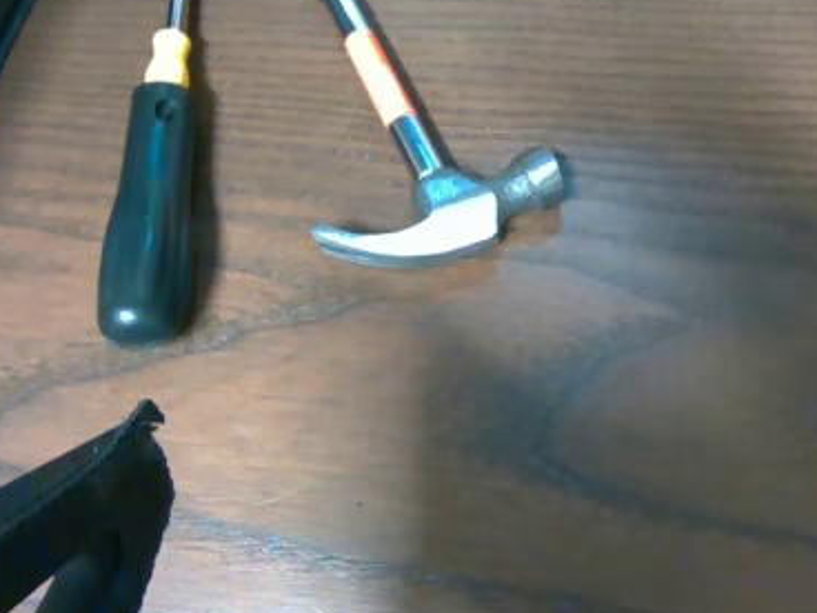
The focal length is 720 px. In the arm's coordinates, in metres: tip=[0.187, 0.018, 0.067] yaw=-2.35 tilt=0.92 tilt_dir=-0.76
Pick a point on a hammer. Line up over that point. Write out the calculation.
Hammer: at (389, 101)
Where the gripper would land: (514, 536)
Offset right in the picture ≈ -0.037 m
Offset up in the picture ≈ 0.115 m
Picture right, in the arm's axes = (cos(yaw), sin(yaw)) = (cos(-2.35), sin(-2.35)) = (-0.703, -0.711)
Picture up, in the arm's axes = (-sin(yaw), cos(yaw)) = (0.711, -0.703)
Move = offset right * picture right + offset up * picture up = -0.037 * (-0.703, -0.711) + 0.115 * (0.711, -0.703) = (0.108, -0.055) m
Goal = tip + move = (0.187, 0.018) + (0.108, -0.055) = (0.295, -0.037) m
Distance to move = sqrt(0.108^2 + (-0.055)^2) = 0.121 m
Lined up to begin with (within 0.02 m)? 0.121 >= 0.02, so no
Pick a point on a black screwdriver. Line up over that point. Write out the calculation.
Black screwdriver: at (158, 192)
Where the gripper would land: (514, 536)
Offset right in the picture ≈ -0.095 m
Offset up in the picture ≈ 0.082 m
Picture right, in the arm's axes = (cos(yaw), sin(yaw)) = (cos(-2.35), sin(-2.35)) = (-0.703, -0.711)
Picture up, in the arm's axes = (-sin(yaw), cos(yaw)) = (0.711, -0.703)
Move = offset right * picture right + offset up * picture up = -0.095 * (-0.703, -0.711) + 0.082 * (0.711, -0.703) = (0.125, 0.010) m
Goal = tip + move = (0.187, 0.018) + (0.125, 0.010) = (0.312, 0.028) m
Distance to move = sqrt(0.125^2 + 0.010^2) = 0.125 m
Lined up to begin with (within 0.02 m)? 0.125 >= 0.02, so no
